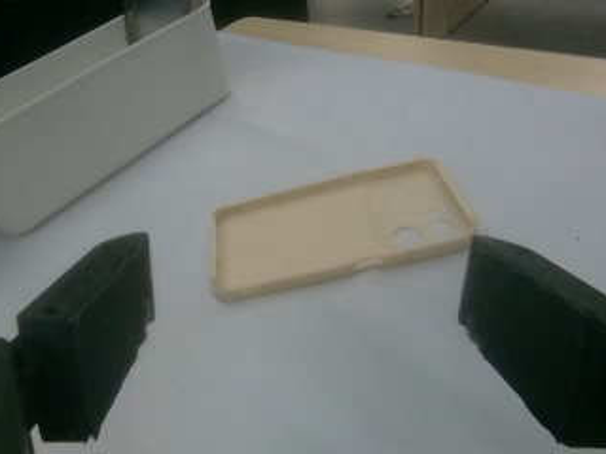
Operator: If I'm looking through this camera, how far away is the surface at (108, 369)? Answer in cm.
Robot: Somewhere near 7.2 centimetres.
Operator: If I'm looking through this camera, how far away is the surface at (71, 205)? Answer in cm.
Robot: Somewhere near 35.5 centimetres.
Operator: If I'm looking through this camera, how far away is the surface at (69, 46)? Answer in cm.
Robot: Somewhere near 38.9 centimetres.
